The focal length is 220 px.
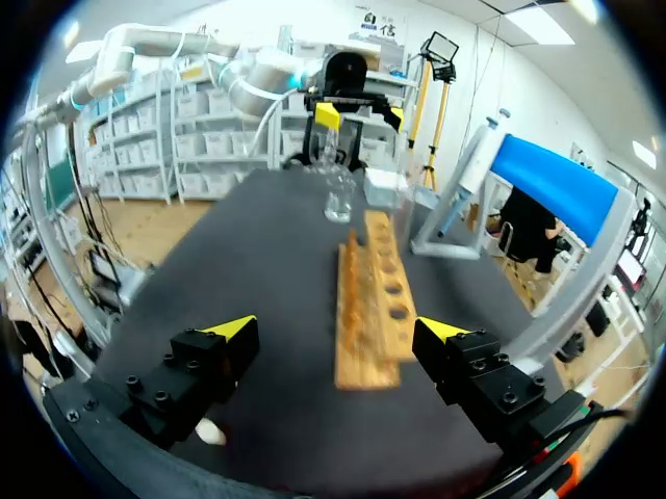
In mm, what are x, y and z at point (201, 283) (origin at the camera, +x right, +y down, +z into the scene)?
(-209, 62, 288)

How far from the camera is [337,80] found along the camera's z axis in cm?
27.9

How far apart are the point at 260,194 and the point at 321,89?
34.4cm

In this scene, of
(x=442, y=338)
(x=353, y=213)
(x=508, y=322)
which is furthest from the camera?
(x=353, y=213)

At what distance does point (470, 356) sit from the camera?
0.058 meters

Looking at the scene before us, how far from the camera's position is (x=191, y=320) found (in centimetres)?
23.1

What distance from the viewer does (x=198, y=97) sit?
1.384m

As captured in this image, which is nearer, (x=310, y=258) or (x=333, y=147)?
(x=310, y=258)

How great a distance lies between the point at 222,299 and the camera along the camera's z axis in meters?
0.270

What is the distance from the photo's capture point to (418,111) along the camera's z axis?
4.750ft

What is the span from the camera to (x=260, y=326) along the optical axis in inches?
9.73

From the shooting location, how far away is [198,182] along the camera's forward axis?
1884mm

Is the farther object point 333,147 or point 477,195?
point 477,195

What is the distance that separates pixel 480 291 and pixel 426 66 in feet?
6.032

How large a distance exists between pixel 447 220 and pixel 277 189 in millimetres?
470

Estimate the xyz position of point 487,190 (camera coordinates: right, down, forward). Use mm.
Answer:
(281, -98, 333)

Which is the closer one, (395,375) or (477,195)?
(395,375)

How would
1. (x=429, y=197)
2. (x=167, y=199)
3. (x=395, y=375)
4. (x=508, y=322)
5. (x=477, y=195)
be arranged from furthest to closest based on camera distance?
(x=477, y=195)
(x=167, y=199)
(x=429, y=197)
(x=508, y=322)
(x=395, y=375)

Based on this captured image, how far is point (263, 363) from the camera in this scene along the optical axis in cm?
20.7

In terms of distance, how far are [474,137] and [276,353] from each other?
43.7 centimetres

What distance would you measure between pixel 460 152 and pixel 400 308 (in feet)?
8.658

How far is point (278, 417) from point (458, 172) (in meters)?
0.428

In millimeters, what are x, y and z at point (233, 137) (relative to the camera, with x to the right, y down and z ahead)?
(-921, -936, 1640)
